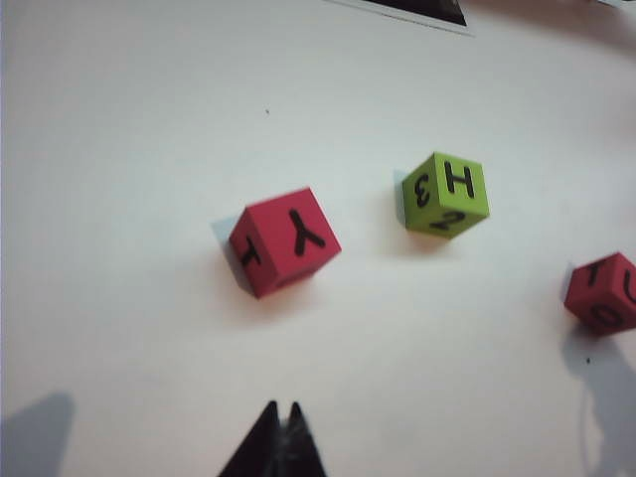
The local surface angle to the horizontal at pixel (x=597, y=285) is 88 deg.
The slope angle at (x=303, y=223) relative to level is 0 deg.
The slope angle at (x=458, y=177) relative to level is 0 deg.
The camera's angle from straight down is 33 deg.
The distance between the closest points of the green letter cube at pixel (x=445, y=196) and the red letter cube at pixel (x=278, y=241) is 4.1 inches.
